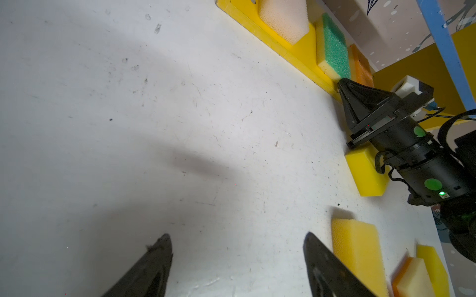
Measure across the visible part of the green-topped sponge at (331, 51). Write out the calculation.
Actual span ≈ 12.7 cm
Endpoints: (326, 13), (335, 82)
Span in the image = √((335 - 326)² + (82 - 13)²) = 70 px
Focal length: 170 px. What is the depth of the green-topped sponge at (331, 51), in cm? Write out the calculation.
Distance from the camera = focal length × actual span / span in the image = 170 × 12.7 / 70 = 30.8 cm
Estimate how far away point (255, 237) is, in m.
0.15
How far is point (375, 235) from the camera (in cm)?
22.2
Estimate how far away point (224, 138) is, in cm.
15.9
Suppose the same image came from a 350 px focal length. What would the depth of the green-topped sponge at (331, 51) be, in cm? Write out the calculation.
Distance from the camera = focal length × actual span / span in the image = 350 × 12.7 / 70 = 63.5 cm
